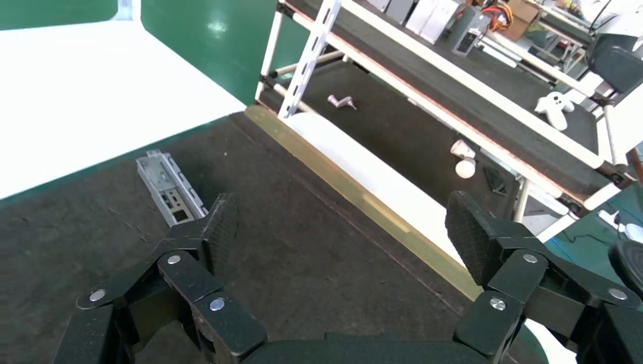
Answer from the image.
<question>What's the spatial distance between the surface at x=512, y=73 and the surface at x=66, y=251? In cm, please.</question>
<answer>Somewhere around 147.8 centimetres.</answer>
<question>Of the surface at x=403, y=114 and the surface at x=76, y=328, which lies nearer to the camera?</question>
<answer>I'd say the surface at x=76, y=328.</answer>
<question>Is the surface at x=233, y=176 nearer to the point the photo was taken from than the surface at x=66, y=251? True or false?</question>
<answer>false</answer>
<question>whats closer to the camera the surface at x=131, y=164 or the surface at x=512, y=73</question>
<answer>Going with the surface at x=131, y=164.</answer>
